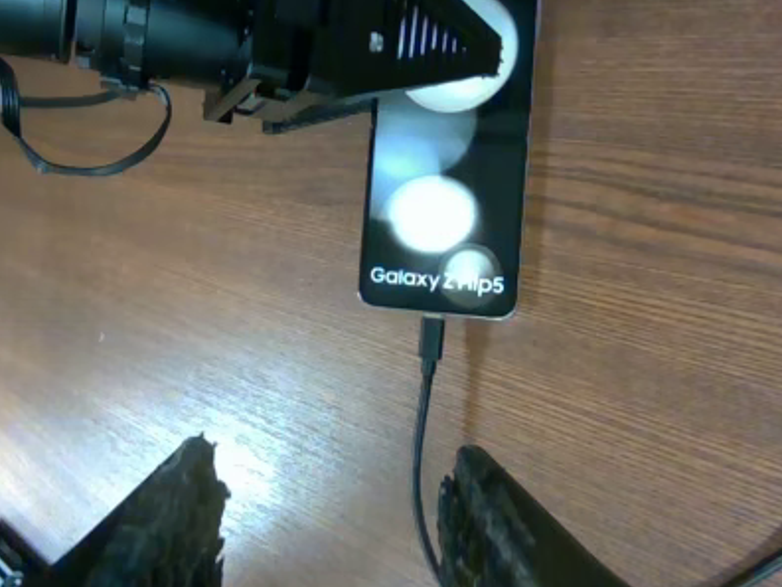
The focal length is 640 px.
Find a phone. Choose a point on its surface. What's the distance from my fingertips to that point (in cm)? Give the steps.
Where the fingertips would meet: at (336, 472), depth ≈ 9.5 cm
Phone: at (443, 232), depth ≈ 28.6 cm
Forward = object depth - fingertip depth = 28.6 - 9.5 = 19.1 cm
Right of the fingertips ≈ 4.7 cm
Down from the fingertips ≈ -3.7 cm
Straight-line distance = sqrt(forward^2 + right^2 + down^2) = sqrt(19.1^2 + 4.7^2 + (-3.7)^2) = 20.0 cm
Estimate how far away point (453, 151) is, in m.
0.286
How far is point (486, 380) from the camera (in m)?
0.285
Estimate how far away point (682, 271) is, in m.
0.241
